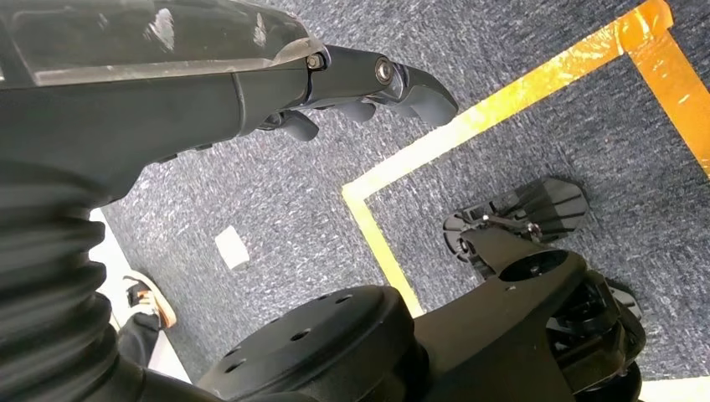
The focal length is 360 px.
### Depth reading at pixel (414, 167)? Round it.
Roughly 78 centimetres.

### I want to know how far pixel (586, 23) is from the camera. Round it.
Depth: 54 centimetres.

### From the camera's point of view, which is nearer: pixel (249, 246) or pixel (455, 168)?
pixel (455, 168)

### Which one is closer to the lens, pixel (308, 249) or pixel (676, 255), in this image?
Closer: pixel (676, 255)

